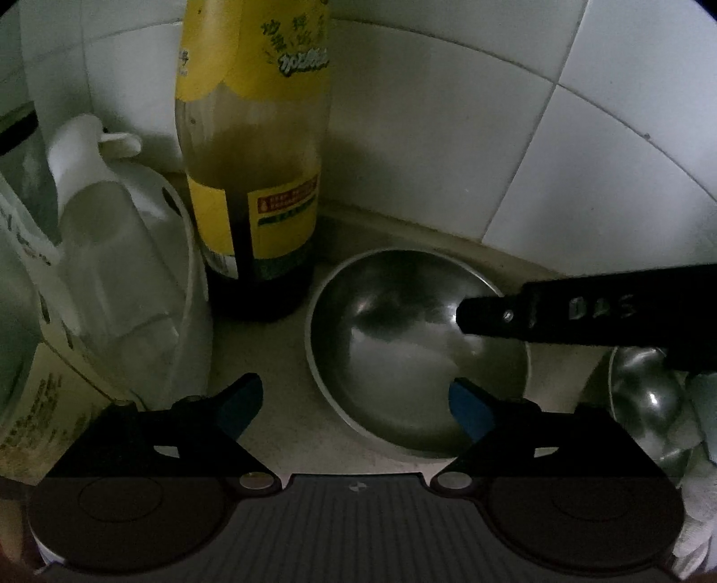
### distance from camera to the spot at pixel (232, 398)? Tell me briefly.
Looks like 4.1in.

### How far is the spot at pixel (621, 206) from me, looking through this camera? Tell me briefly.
Close to 6.5in.

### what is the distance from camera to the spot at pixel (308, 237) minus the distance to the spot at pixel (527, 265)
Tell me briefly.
Roughly -1.7in.

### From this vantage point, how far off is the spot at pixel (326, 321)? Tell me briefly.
Around 7.1in.

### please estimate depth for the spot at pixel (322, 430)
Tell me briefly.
Estimated at 6.4in.

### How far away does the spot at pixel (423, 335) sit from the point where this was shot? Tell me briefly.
Close to 7.9in.

